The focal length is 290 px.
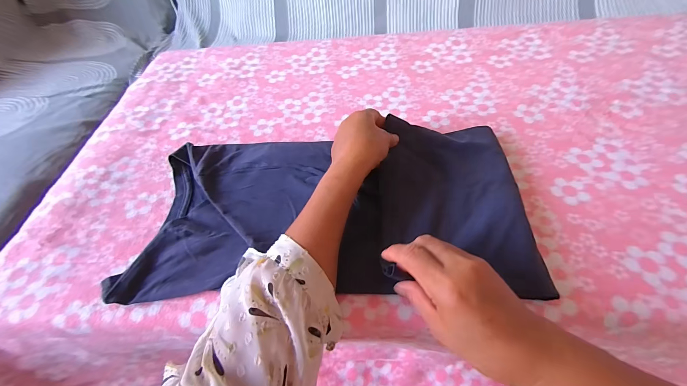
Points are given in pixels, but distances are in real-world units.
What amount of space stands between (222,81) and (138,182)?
0.902ft

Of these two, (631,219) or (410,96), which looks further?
(410,96)

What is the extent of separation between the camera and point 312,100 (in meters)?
0.546

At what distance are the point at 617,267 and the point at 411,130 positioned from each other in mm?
285

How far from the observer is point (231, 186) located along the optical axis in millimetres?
417

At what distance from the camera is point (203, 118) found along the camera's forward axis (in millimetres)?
538

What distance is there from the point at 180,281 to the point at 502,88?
0.584m

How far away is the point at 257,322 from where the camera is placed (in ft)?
0.797

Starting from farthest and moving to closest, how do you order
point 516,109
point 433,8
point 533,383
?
point 433,8
point 516,109
point 533,383

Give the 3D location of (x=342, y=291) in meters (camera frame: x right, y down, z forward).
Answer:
(-0.001, 0.107, 0.319)

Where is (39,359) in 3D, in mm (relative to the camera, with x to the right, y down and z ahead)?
(-414, 227, 401)

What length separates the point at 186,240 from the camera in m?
0.365

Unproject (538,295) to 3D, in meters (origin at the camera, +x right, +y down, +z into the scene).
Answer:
(0.190, 0.100, 0.286)

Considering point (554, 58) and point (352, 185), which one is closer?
point (352, 185)

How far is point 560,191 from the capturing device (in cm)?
38.0

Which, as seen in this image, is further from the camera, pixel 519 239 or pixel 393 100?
pixel 393 100

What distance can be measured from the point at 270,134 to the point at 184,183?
15.3cm

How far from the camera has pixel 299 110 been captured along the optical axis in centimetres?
53.1

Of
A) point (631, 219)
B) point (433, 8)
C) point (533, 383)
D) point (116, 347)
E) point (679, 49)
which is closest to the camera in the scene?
point (533, 383)

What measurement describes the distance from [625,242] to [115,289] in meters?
0.571

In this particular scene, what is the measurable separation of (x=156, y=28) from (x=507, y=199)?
1.921m

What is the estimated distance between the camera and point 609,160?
1.330ft

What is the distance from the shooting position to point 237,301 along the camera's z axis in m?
0.263
